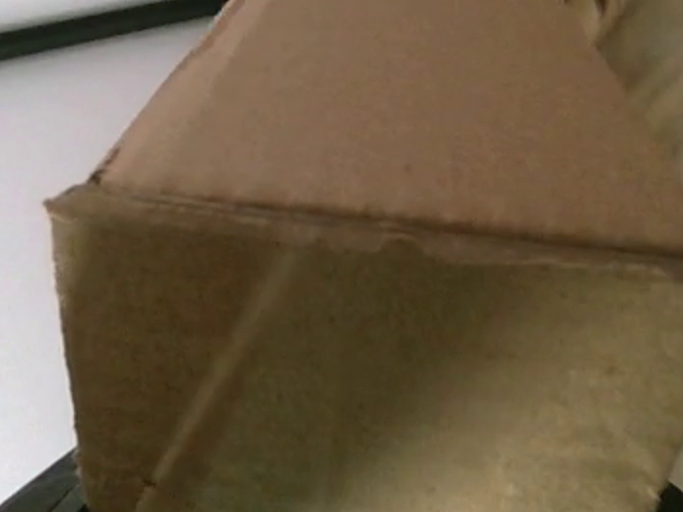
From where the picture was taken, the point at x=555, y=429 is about 6.0 cm away.
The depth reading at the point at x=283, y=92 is 7.0 cm.
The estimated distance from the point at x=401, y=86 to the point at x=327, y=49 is 1.1 cm.
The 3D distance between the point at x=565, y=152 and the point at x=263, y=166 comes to 2.6 cm.
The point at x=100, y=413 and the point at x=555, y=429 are 3.6 cm apart.
